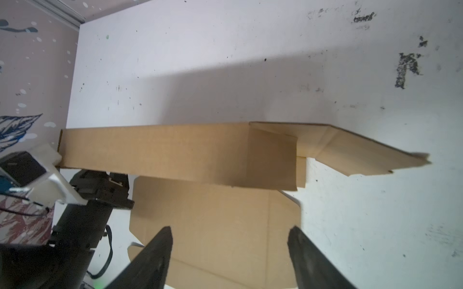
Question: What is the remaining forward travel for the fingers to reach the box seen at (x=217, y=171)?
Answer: 48 millimetres

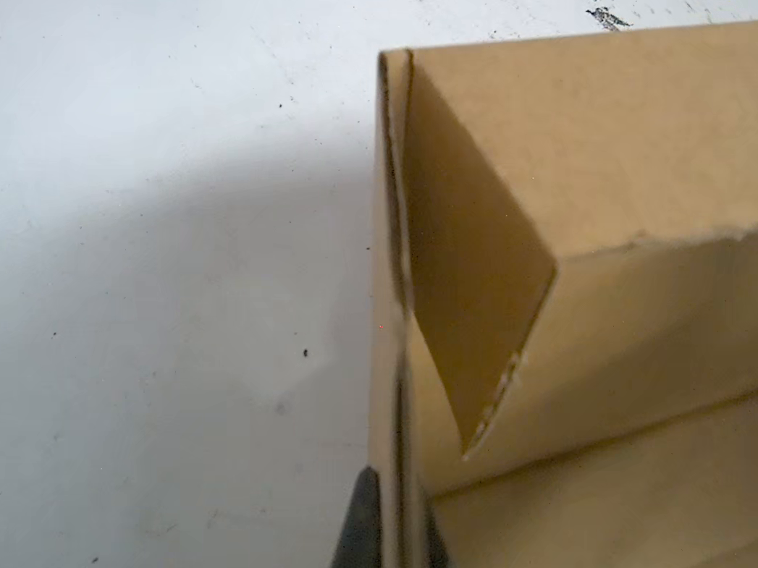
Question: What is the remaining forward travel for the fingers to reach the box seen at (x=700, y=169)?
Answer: 12 millimetres

